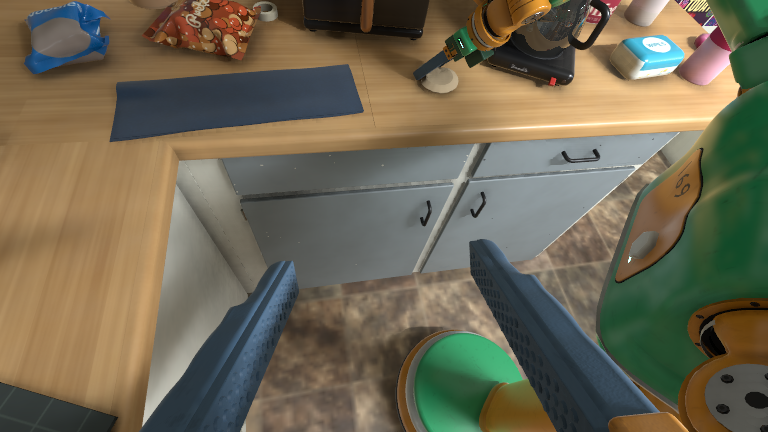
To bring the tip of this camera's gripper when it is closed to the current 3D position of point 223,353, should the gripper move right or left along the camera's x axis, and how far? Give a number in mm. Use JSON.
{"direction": "left", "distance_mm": 45}

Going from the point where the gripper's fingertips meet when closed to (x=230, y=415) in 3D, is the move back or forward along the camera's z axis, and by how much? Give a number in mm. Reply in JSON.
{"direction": "back", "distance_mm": 74}

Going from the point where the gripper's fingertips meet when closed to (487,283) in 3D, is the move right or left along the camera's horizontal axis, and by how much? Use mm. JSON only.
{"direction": "right", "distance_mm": 40}

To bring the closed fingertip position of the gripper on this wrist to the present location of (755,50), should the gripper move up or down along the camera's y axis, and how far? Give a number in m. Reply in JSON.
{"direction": "up", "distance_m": 0.194}

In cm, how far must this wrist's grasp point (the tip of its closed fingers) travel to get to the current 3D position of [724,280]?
21.7

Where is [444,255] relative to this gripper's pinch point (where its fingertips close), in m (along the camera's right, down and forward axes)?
(0.219, 0.119, 1.117)

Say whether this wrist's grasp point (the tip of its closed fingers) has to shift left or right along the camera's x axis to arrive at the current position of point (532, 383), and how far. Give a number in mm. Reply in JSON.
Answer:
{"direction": "right", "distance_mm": 41}

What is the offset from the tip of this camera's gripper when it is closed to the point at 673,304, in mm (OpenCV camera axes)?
(206, 39, 86)

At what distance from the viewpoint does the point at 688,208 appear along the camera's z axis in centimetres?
29.7

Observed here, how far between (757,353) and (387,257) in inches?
40.56

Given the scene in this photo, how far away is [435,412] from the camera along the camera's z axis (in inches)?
41.01

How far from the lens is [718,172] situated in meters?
0.297

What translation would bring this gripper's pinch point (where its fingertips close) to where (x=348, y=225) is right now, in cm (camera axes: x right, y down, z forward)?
(-9.6, 0.2, 80.3)

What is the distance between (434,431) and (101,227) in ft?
3.153

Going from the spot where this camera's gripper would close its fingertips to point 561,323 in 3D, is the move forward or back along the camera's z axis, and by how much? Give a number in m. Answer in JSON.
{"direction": "back", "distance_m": 0.068}

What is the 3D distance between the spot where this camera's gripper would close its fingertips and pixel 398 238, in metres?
0.931

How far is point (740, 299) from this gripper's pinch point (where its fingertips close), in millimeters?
224

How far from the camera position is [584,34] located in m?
0.864

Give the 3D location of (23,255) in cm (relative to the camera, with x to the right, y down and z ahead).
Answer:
(-44.9, 4.9, 44.3)

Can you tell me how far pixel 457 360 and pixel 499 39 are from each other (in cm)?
92.7
